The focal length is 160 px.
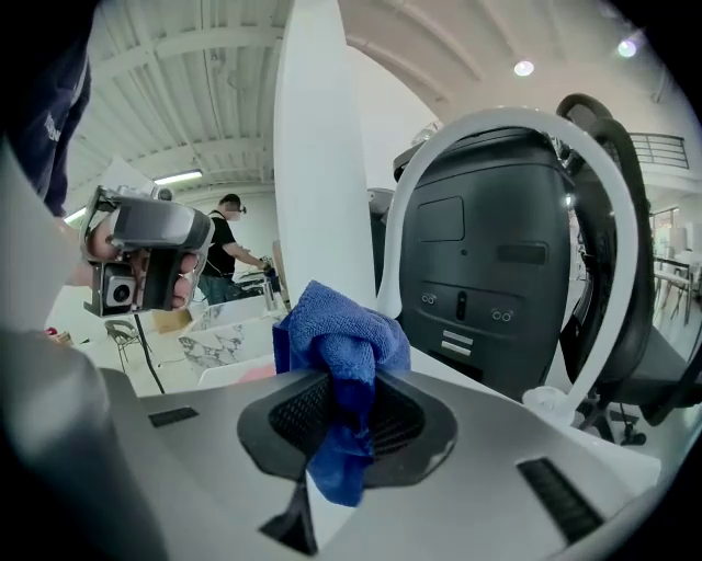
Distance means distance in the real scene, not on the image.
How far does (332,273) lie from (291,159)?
311 millimetres

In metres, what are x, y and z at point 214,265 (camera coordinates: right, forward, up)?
(-1.200, 1.193, 0.146)

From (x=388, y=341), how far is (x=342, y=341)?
28mm

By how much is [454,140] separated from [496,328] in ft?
1.525

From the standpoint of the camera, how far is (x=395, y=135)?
4.792ft

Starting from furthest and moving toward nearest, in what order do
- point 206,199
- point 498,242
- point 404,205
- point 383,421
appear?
point 206,199 → point 498,242 → point 404,205 → point 383,421

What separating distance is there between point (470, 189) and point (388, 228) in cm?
39.1

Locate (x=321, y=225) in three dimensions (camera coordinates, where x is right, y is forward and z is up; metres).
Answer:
(-0.078, 0.405, 0.146)

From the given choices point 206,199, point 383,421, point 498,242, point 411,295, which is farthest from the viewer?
point 206,199

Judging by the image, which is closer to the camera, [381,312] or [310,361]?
[310,361]

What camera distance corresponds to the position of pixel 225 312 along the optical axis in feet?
2.774

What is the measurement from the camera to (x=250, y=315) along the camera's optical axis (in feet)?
3.011

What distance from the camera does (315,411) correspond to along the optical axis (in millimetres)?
77

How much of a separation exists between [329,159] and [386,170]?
141.3 cm

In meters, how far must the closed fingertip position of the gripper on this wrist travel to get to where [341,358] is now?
0.020

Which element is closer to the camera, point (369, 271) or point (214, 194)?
point (369, 271)

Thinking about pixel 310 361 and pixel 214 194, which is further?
pixel 214 194

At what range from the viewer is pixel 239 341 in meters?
0.557

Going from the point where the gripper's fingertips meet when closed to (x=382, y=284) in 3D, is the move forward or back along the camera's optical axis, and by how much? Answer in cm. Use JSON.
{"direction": "forward", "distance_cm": 6.6}

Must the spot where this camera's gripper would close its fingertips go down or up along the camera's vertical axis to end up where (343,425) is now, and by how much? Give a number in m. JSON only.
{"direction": "down", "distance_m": 0.043}

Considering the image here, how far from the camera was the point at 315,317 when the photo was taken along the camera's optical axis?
97 mm

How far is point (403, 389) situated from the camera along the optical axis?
0.071m

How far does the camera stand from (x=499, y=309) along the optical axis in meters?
0.344

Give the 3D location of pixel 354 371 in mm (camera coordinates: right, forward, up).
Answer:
(1, 85, -50)

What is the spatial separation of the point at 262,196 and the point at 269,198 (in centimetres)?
15.1

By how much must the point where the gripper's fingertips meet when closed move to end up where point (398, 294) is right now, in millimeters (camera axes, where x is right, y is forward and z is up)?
(55, 63, 41)

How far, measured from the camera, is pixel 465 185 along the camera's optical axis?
0.355m
